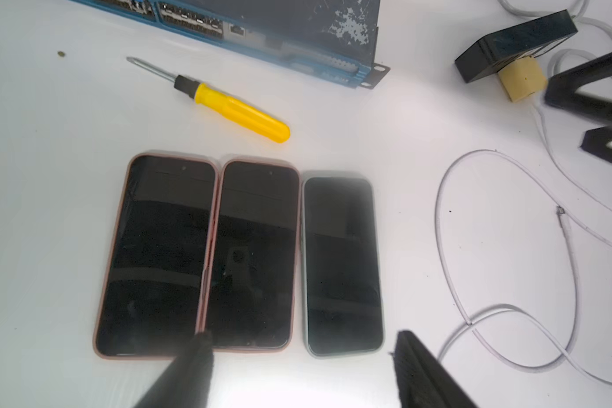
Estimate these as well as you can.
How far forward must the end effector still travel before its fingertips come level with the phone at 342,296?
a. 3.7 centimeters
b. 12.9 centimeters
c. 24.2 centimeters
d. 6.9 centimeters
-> b. 12.9 centimeters
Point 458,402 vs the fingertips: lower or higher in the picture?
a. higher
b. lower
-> b. lower
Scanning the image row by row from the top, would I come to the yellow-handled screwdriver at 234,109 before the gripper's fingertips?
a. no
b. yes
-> b. yes
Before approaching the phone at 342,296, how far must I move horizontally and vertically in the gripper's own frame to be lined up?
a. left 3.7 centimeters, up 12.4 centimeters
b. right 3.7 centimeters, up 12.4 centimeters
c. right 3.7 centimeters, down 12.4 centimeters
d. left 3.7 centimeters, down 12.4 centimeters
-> c. right 3.7 centimeters, down 12.4 centimeters
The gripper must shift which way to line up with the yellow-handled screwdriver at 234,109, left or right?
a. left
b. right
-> a. left
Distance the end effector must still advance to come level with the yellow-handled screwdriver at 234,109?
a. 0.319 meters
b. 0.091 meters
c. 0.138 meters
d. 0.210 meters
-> d. 0.210 meters
